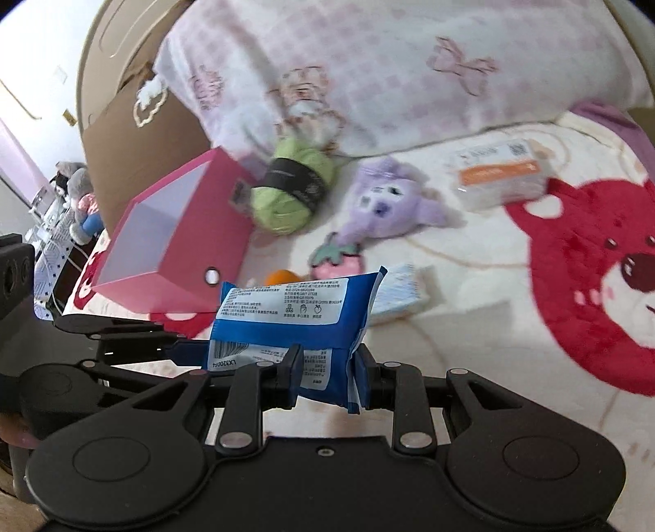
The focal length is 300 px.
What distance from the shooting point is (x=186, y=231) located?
1.083ft

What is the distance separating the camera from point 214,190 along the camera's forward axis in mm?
368

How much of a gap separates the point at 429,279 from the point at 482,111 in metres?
0.211

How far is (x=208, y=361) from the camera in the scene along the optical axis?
0.587 ft

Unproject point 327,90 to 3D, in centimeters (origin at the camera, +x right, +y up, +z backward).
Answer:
(0.3, 24.3, -32.9)

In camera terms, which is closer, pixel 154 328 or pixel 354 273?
pixel 154 328

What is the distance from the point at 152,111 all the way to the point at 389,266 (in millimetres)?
582

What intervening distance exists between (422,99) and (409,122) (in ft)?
0.115

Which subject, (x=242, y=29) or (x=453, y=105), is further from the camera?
(x=242, y=29)

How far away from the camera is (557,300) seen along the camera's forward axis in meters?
0.182

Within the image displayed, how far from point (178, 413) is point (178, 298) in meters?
0.332

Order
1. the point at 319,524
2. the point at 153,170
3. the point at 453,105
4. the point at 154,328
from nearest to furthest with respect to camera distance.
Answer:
the point at 319,524 → the point at 154,328 → the point at 453,105 → the point at 153,170

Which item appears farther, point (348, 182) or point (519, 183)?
point (348, 182)

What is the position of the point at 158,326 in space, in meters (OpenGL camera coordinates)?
(-0.122, -0.032, -0.199)

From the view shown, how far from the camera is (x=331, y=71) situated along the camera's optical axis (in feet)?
1.036

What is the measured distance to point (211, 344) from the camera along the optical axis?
7.03 inches

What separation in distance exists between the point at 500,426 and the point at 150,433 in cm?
7.7

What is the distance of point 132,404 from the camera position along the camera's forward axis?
0.063 metres

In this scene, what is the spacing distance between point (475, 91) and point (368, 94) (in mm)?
127

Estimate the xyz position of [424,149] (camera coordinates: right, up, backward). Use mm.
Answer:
(119, 161, -328)

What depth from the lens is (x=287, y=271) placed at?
0.315 metres

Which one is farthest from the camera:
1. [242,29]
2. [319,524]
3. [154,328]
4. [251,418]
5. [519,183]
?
[242,29]

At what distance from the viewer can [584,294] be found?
0.169 m
